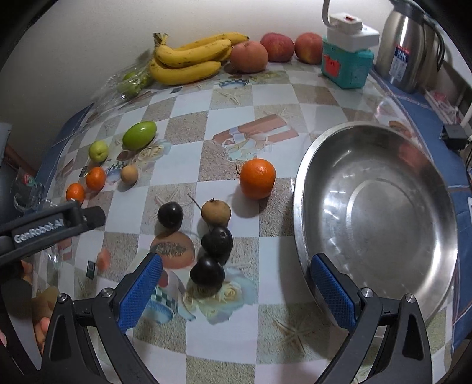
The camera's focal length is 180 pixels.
Along the camera's viewing axis, the orange at (x=258, y=172) is fifteen centimetres out.
Edge to edge, the orange at (x=258, y=172) spans three centimetres.
The wide steel dish at (x=372, y=204) lies at roughly fifteen centimetres from the camera.
